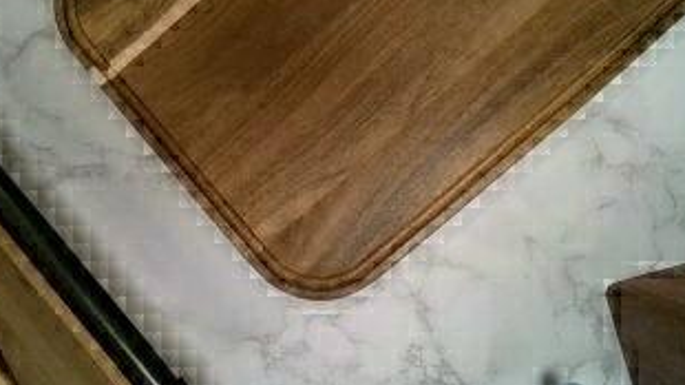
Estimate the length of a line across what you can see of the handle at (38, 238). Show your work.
Physical span ≈ 2.1 cm
Edges: (23, 251), (52, 227)
Apparent span = √((52 − 23)² + (251 − 227)²) = 38 px
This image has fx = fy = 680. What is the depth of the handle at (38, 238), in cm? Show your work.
Depth = focal length × physical span / apparent span = 680 × 2.1 / 38 = 37.6 cm
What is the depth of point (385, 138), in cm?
45.4
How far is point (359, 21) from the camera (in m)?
0.46
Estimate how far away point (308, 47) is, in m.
0.46
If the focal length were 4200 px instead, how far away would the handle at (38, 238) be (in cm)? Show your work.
Depth = focal length × physical span / apparent span = 4200 × 2.1 / 38 = 232.1 cm
